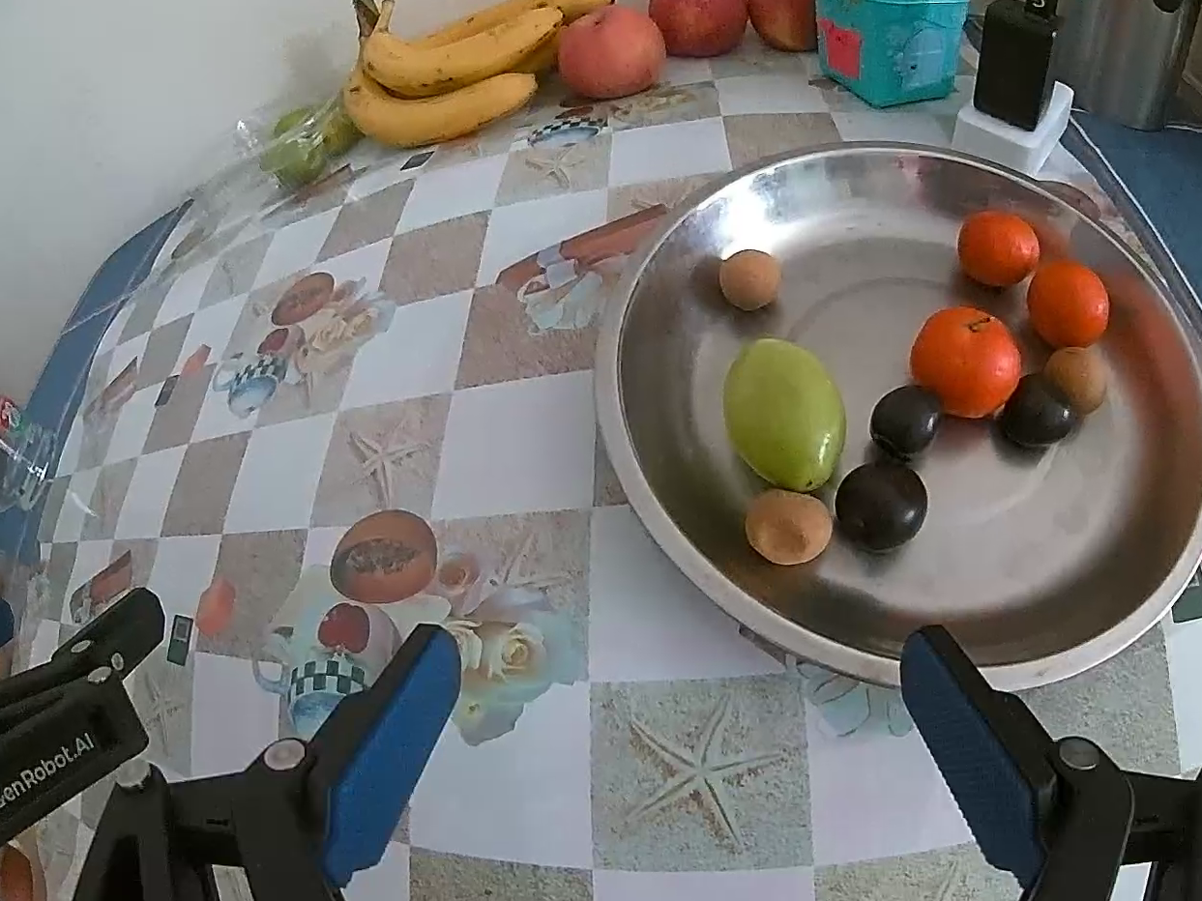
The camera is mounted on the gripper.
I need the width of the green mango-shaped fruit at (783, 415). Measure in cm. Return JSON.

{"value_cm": 3.8}

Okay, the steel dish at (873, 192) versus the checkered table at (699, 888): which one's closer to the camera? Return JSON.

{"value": "checkered table"}

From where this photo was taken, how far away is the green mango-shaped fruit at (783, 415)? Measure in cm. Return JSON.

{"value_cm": 17.6}

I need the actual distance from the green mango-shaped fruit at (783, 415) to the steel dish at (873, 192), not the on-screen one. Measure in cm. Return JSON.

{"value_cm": 14.4}

